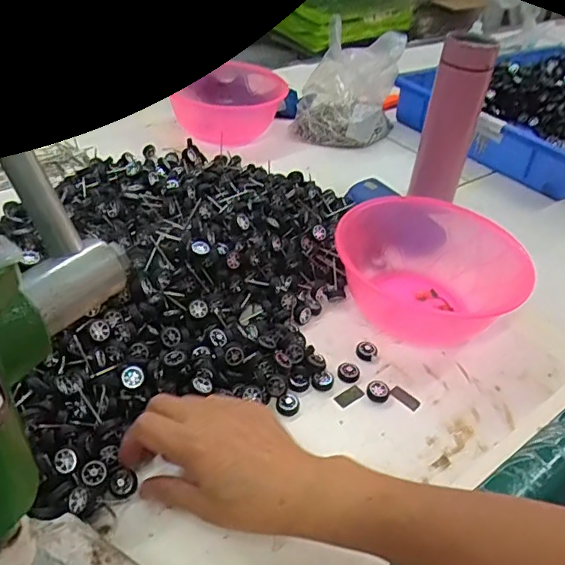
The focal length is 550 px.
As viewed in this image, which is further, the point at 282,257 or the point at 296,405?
the point at 282,257

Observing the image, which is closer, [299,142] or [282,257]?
[282,257]

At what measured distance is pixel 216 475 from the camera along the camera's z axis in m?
0.35

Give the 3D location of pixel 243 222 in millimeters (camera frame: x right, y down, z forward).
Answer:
(-42, -64, 589)

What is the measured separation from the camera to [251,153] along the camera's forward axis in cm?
85.7

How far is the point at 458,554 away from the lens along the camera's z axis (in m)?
0.31

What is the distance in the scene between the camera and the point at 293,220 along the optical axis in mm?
617

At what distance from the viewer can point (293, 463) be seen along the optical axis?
357mm

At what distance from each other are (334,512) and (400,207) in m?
0.40

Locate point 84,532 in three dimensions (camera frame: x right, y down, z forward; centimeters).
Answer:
(-12.7, 16.0, 35.4)

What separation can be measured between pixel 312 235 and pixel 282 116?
0.42 metres

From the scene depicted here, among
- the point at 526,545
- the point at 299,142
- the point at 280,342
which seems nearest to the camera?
the point at 526,545

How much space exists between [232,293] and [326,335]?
0.343ft

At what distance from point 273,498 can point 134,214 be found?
1.051 ft

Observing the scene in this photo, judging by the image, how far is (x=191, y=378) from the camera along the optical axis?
454mm

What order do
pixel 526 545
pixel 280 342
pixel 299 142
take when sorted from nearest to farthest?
pixel 526 545, pixel 280 342, pixel 299 142

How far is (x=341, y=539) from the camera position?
1.103ft

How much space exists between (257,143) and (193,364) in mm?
511

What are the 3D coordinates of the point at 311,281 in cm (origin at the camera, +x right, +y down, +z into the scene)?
(3.1, -0.1, 59.7)

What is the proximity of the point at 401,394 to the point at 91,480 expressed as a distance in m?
0.27

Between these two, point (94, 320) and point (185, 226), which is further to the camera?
point (185, 226)

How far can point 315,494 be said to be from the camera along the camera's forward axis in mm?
339

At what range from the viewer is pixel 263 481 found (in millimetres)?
345
